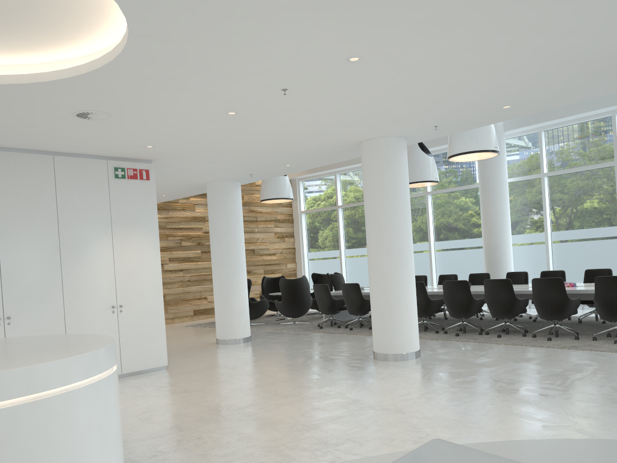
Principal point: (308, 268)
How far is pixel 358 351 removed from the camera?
835 cm

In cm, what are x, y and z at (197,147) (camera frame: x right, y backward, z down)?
(-151, -727, -165)

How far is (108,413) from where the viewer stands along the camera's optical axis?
10.8 ft

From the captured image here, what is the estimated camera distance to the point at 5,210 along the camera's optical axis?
6.56 metres

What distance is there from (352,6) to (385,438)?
318cm

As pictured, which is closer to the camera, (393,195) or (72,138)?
(72,138)

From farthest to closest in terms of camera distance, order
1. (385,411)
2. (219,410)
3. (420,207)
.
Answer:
(420,207), (219,410), (385,411)

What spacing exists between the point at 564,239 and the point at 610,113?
291 cm

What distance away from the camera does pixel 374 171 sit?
24.3 feet

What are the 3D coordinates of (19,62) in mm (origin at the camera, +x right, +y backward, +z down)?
(-2485, -4595, -1772)

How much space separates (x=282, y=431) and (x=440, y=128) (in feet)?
15.0

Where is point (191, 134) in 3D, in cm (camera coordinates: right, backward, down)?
(-144, -658, -165)

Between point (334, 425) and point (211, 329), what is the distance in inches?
338

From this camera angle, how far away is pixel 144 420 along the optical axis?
5.22 meters

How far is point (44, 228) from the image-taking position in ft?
22.5

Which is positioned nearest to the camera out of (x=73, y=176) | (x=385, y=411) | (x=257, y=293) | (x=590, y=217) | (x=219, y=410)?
(x=385, y=411)

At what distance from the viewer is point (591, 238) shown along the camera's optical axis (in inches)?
478

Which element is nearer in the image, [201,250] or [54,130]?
[54,130]

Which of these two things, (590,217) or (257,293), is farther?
(257,293)

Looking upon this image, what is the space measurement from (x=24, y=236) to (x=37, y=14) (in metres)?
3.62

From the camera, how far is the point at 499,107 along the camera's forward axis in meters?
6.24

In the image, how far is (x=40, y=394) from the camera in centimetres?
282

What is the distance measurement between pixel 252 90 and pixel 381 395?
332 centimetres
